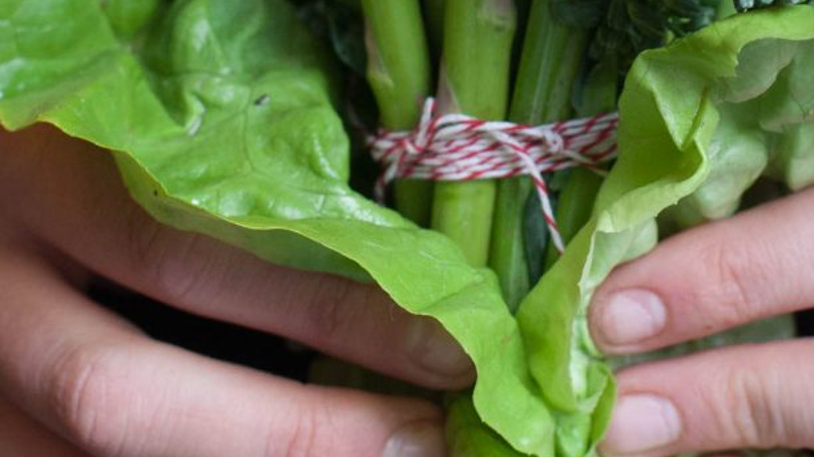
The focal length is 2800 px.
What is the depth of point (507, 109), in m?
0.425
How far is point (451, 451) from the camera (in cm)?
42.2
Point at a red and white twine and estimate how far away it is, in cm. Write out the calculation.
Location: (496, 150)
Endpoints: (369, 148), (613, 150)
Size in pixels = sqrt((613 - 369)**2 + (150 - 148)**2) = 244 px
Physical size ~ 3.7 cm
Distance = focal length * physical size / size in pixels = 2800 * 3.7 / 244 = 42.5 cm
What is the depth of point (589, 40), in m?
0.424
